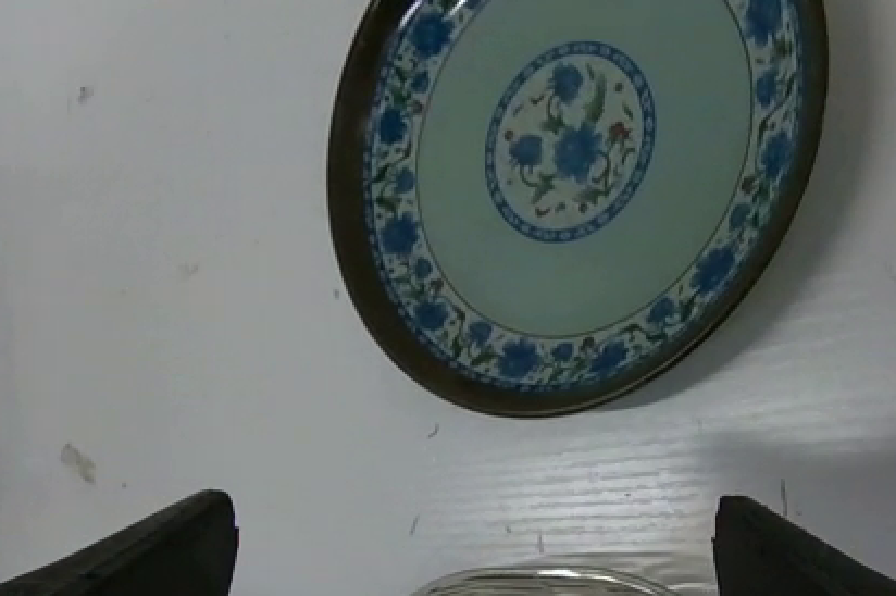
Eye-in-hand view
Operator: Need the left-right offset of the teal patterned plate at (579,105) wrt the fingertips. (in centimeters) Use signs: + is right.
Robot: +2.5
Operator: fingertips to the teal patterned plate, forward component along the gripper's axis only? (in centimeters)
Robot: 12.6
